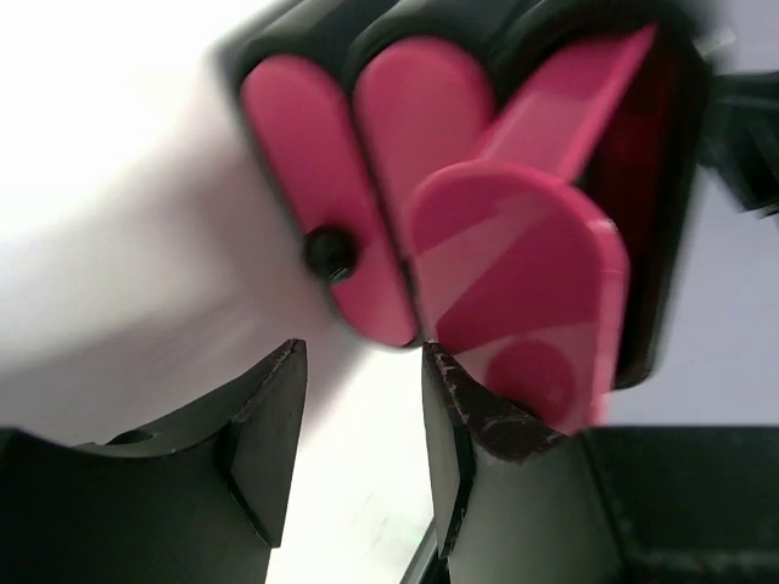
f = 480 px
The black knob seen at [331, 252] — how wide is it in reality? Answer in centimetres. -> 2.7cm
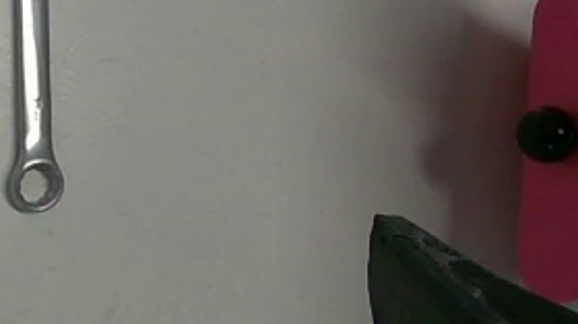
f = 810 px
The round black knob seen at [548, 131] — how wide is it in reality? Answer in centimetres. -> 3.0cm
